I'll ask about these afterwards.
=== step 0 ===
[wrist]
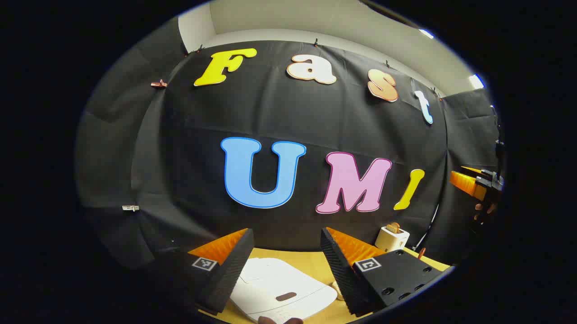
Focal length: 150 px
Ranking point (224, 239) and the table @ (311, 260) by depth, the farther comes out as the table @ (311, 260).
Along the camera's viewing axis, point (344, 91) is 53.6 cm out.
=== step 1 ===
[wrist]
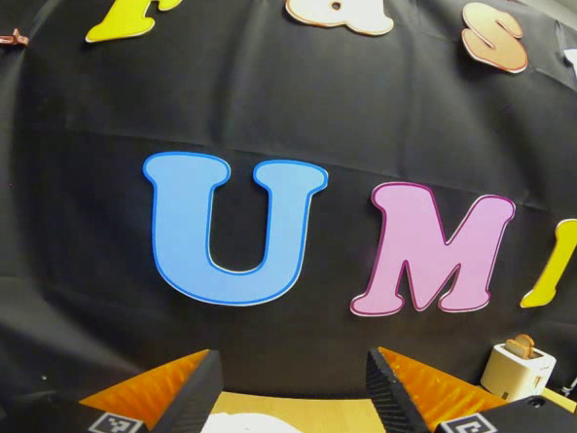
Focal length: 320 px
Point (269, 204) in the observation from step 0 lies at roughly 56.6 cm from the camera.
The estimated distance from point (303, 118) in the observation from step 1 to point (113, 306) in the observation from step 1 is 58.5 cm.
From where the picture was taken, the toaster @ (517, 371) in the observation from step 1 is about 50.8 cm away.
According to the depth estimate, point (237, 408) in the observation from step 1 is 59.4 cm from the camera.
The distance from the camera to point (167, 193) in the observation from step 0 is 52.8 cm.
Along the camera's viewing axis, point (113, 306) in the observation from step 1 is 56.9 cm out.
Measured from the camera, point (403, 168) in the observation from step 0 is 56.9 cm away.
